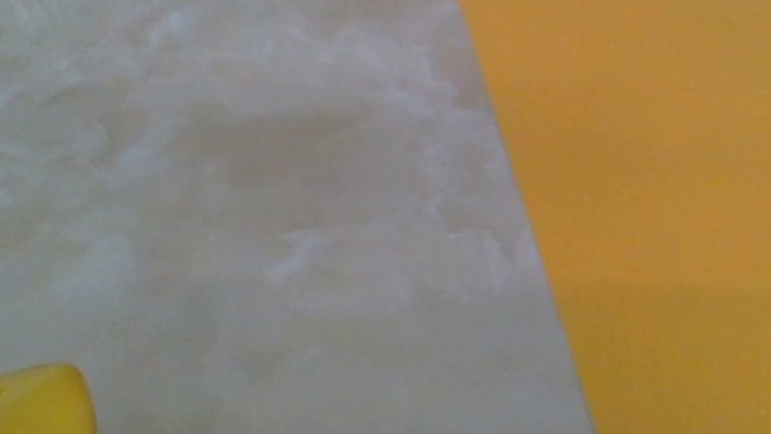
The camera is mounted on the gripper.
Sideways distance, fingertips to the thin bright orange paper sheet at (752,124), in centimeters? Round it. 9 centimeters to the right.
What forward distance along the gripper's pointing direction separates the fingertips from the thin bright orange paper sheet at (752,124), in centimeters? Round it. 12 centimeters.
